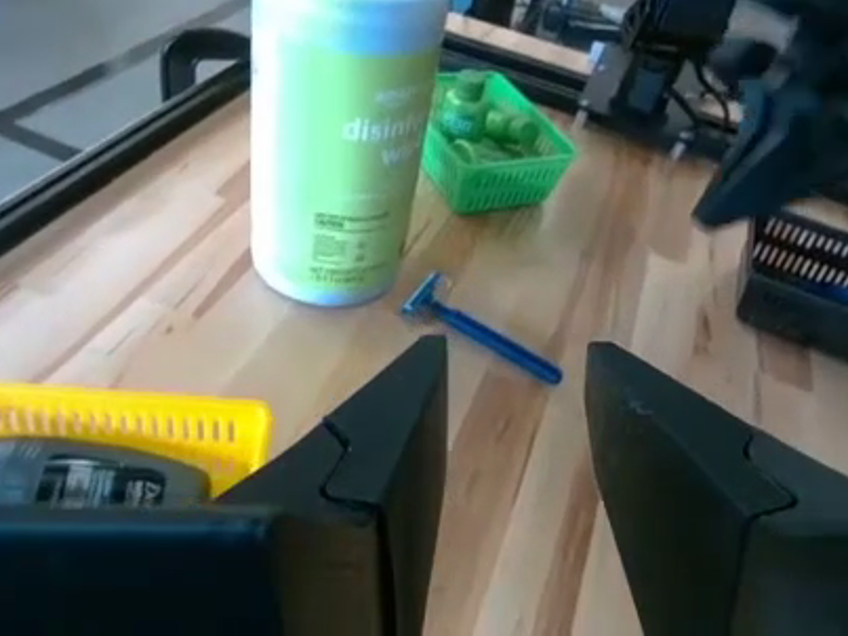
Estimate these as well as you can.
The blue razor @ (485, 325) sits 14 inches from the gripper's fingertips.
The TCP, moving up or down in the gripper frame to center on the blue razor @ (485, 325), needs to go 6 inches down.
